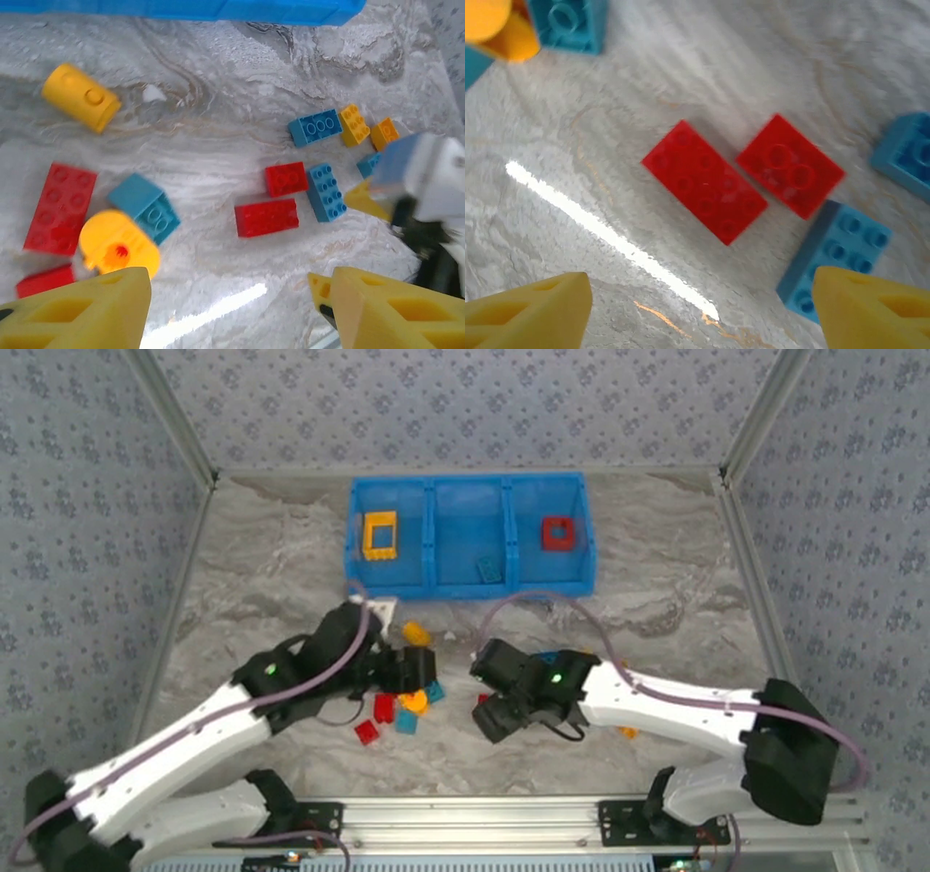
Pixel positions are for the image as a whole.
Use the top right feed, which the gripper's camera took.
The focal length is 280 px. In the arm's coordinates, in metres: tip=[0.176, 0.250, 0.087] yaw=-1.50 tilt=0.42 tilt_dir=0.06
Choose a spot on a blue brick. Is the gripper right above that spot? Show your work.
Blue brick: at (835, 257)
Going straight down, the gripper lands at: (700, 232)
Gap right in the picture ≈ 0.071 m
Gap up in the picture ≈ -0.011 m
Picture right, in the arm's axes = (cos(yaw), sin(yaw)) = (cos(-1.50), sin(-1.50)) = (0.071, -0.997)
Picture up, in the arm's axes = (-sin(yaw), cos(yaw)) = (0.997, 0.071)
Move = gap right × picture right + gap up × picture up = 0.071 × (0.071, -0.997) + (-0.011) × (0.997, 0.071) = (-0.006, -0.072) m
New position = tip + move = (0.176, 0.250) + (-0.006, -0.072) = (0.170, 0.178) m
Distance to move = √((-0.006)² + (-0.072)²) = 0.072 m
Lined up (within 0.02 m)? 0.072 ≥ 0.02, so no
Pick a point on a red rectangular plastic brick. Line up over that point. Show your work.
Red rectangular plastic brick: at (705, 190)
Going straight down, the gripper lands at: (700, 232)
Gap right in the picture ≈ 0.003 m
Gap up in the picture ≈ 0.026 m
Picture right, in the arm's axes = (cos(yaw), sin(yaw)) = (cos(-1.50), sin(-1.50)) = (0.071, -0.997)
Picture up, in the arm's axes = (-sin(yaw), cos(yaw)) = (0.997, 0.071)
Move = gap right × picture right + gap up × picture up = 0.003 × (0.071, -0.997) + 0.026 × (0.997, 0.071) = (0.026, -0.001) m
New position = tip + move = (0.176, 0.250) + (0.026, -0.001) = (0.202, 0.249) m
Distance to move = √(0.026² + (-0.001)²) = 0.026 m
Lined up before the move (within 0.02 m)? 0.026 ≥ 0.02, so no
